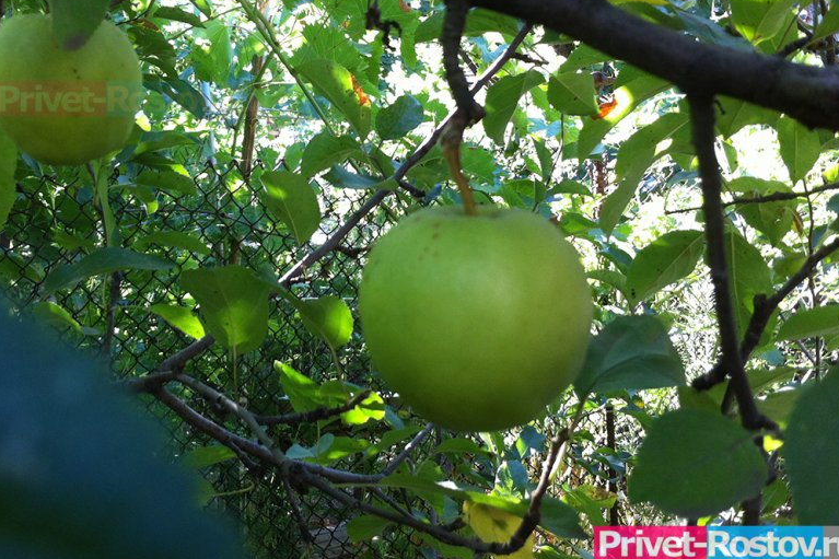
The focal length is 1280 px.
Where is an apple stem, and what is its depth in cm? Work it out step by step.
Pixel: (455, 169)
Edges: (450, 126), (470, 213)
Apparent size = sqrt((470 - 450)^2 + (213 - 126)^2) = 89 px
Real size ≈ 2.9 cm
Depth = focal length * real size / apparent size = 1280 * 2.9 / 89 = 41.7 cm
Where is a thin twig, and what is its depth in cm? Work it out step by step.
Pixel: (718, 257)
Edges: (695, 93), (747, 428)
Apparent size = sqrt((747 - 695)^2 + (428 - 93)^2) = 339 px
Real size ≈ 9.7 cm
Depth = focal length * real size / apparent size = 1280 * 9.7 / 339 = 36.6 cm
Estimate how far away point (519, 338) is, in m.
0.400
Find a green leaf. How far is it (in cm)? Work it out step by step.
Pixel: (697, 464)
Edges: (632, 469), (764, 458)
Apparent size = sqrt((764 - 632)^2 + (469 - 458)^2) = 132 px
Real size ≈ 4.0 cm
Depth = focal length * real size / apparent size = 1280 * 4.0 / 132 = 38.8 cm
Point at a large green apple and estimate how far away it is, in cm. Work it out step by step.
Pixel: (475, 314)
Edges: (368, 261), (580, 367)
Apparent size = sqrt((580 - 368)^2 + (367 - 261)^2) = 237 px
Real size ≈ 7.5 cm
Depth = focal length * real size / apparent size = 1280 * 7.5 / 237 = 40.5 cm
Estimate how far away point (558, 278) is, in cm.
40.5
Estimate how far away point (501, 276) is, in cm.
39.6
